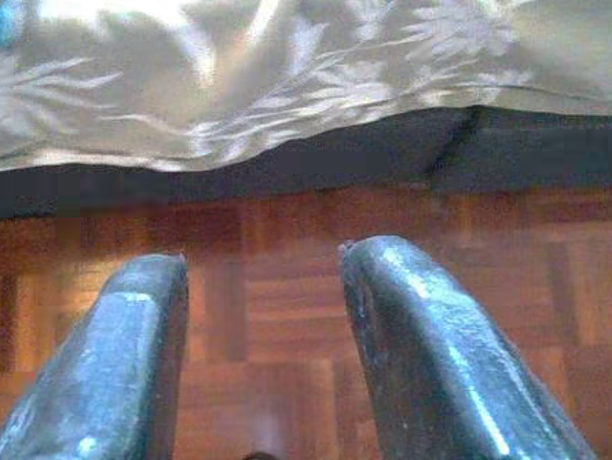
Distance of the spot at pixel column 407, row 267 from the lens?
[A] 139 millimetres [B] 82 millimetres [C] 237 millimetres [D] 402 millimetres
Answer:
[B] 82 millimetres
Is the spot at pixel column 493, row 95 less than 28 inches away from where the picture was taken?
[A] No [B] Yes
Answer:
[B] Yes
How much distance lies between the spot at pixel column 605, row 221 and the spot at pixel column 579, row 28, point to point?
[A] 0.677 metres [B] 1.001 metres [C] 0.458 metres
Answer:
[C] 0.458 metres
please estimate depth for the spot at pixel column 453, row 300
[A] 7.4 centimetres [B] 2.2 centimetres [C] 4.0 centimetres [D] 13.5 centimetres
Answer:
[A] 7.4 centimetres
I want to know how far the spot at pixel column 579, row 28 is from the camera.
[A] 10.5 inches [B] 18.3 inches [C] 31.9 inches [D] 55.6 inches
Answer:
[B] 18.3 inches
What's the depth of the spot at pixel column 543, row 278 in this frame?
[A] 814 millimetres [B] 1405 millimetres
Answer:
[A] 814 millimetres
